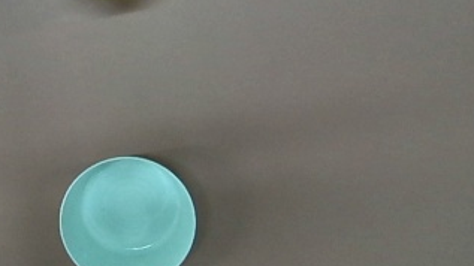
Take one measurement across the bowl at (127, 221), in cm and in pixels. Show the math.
Actual size ≈ 12.5 cm
Opposite edges: (59, 223), (196, 223)
Size in pixels = 196 - 59 = 137 px
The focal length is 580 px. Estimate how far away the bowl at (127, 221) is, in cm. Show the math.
Distance from the camera = focal length * actual size / size in pixels = 580 * 12.5 / 137 = 52.9 cm
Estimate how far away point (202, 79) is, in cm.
53.5
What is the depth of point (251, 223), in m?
0.549
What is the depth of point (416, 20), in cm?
52.4
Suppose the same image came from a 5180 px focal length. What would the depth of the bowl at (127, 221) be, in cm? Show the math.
Distance from the camera = focal length * actual size / size in pixels = 5180 * 12.5 / 137 = 472.6 cm
